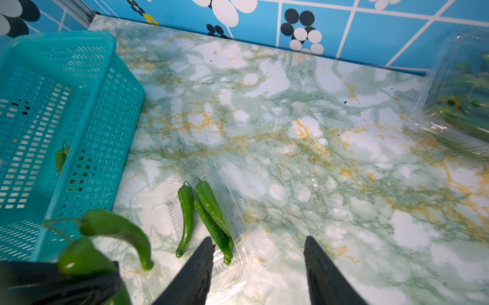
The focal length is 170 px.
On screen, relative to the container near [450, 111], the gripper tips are lower.
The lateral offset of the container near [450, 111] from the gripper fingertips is 9.6 inches to the right.
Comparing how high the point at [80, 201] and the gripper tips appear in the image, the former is higher.
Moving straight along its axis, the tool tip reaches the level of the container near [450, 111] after 5.8 inches.
